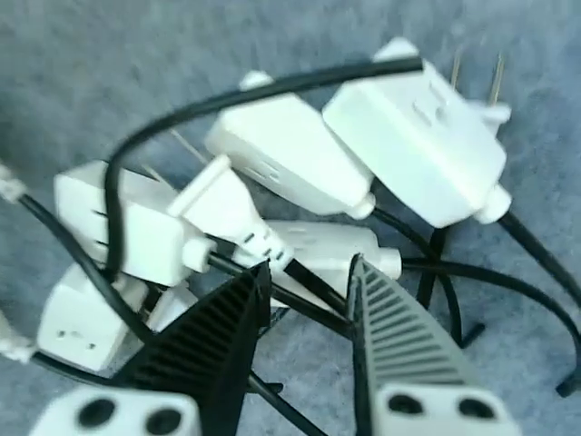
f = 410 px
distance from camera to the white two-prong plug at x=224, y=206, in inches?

about 5.7 in

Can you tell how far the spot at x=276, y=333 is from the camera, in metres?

about 0.189 m

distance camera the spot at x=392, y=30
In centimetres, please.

about 14.7 cm

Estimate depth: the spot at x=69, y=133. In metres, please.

about 0.170 m

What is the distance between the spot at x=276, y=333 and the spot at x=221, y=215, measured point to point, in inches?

about 2.8 in

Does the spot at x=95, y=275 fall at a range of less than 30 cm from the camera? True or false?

true

